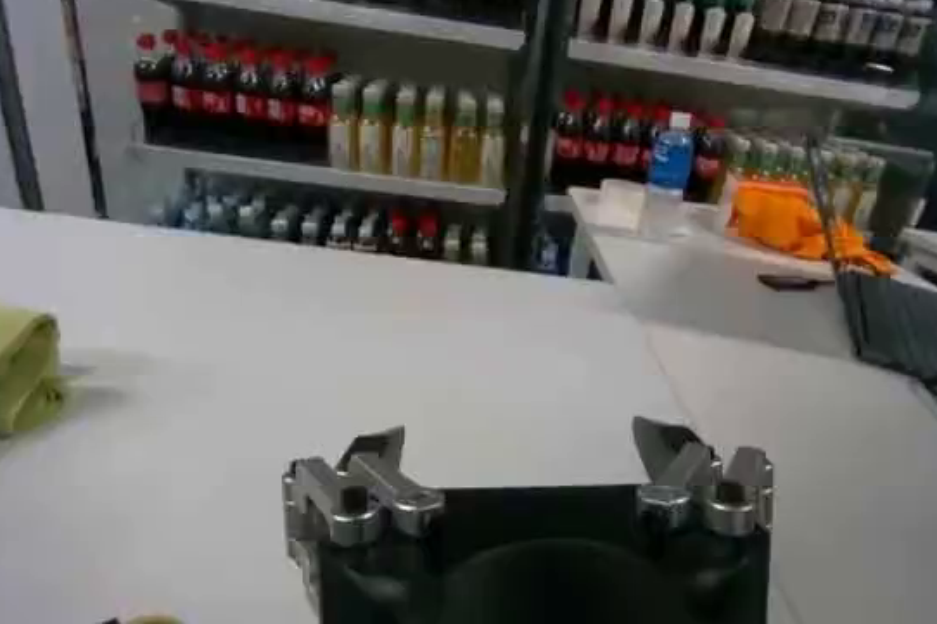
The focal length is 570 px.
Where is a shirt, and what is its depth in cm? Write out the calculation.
Position in the image: (2, 369)
Opposite edges: (8, 306), (8, 434)
Span in the image = 434 - 306 = 128 px
Real span ≈ 8.1 cm
Depth = focal length · real span / span in the image = 570 · 8.1 / 128 = 36.1 cm
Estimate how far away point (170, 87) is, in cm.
129.7
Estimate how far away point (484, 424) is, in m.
0.427
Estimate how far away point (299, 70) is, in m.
1.311
